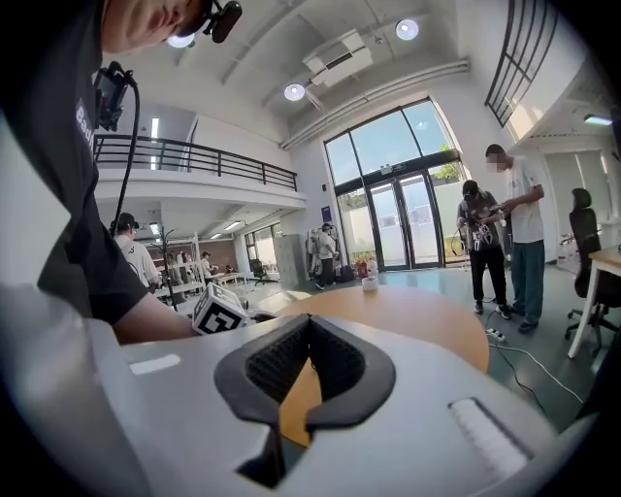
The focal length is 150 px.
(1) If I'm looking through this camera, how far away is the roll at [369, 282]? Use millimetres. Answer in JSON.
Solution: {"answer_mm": 948}
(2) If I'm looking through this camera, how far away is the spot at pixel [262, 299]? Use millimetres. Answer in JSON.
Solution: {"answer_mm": 3570}
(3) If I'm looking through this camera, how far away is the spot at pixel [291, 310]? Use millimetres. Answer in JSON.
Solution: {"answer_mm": 847}
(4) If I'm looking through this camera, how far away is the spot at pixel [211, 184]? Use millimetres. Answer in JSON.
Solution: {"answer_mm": 2406}
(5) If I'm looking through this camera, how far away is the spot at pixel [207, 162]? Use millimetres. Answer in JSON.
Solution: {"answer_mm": 2567}
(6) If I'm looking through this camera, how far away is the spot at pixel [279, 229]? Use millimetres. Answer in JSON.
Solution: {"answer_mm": 5528}
